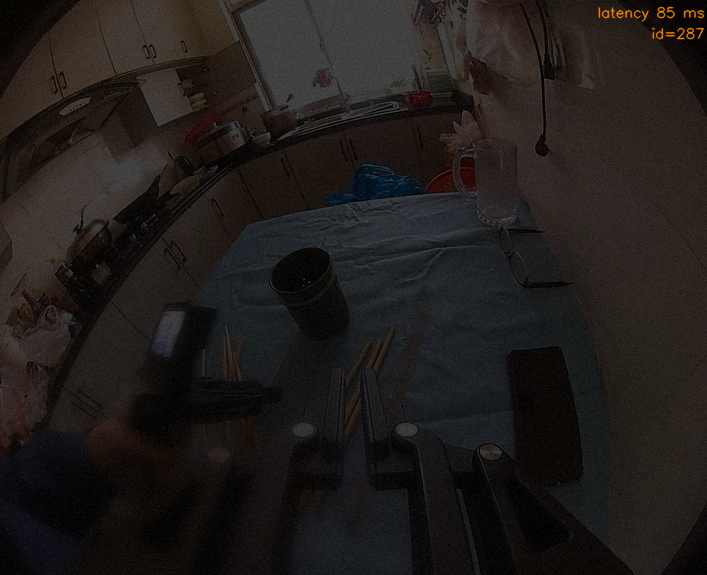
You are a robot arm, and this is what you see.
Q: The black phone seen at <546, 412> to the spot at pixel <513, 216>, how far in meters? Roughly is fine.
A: 0.36
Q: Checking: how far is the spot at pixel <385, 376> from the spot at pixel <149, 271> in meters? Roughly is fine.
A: 1.10
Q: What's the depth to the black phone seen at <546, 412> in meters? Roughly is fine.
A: 0.21
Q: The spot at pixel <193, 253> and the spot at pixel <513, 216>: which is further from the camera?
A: spot at pixel <193, 253>
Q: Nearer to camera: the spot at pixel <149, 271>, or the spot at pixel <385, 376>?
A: spot at pixel <385, 376>
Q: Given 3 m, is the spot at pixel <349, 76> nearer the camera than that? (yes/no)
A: yes
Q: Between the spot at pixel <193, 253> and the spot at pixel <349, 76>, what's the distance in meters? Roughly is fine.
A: 1.55
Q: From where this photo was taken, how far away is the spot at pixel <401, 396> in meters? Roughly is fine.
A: 0.28
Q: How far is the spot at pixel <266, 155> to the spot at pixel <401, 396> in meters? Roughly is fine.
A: 1.58
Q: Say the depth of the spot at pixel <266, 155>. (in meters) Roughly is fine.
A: 1.38
